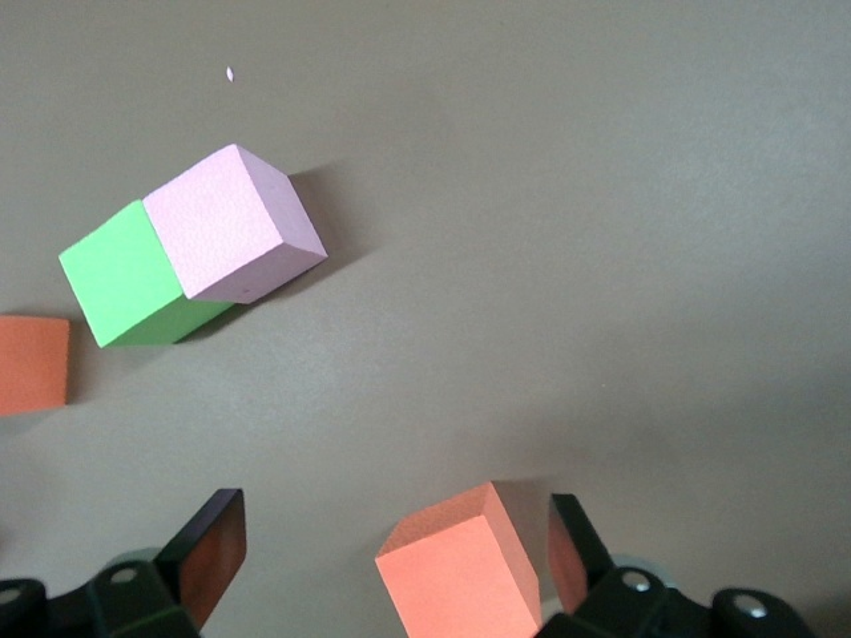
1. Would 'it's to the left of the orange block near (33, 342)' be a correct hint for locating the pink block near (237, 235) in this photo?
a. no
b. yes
a
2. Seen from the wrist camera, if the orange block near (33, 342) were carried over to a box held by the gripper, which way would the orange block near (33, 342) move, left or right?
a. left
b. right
b
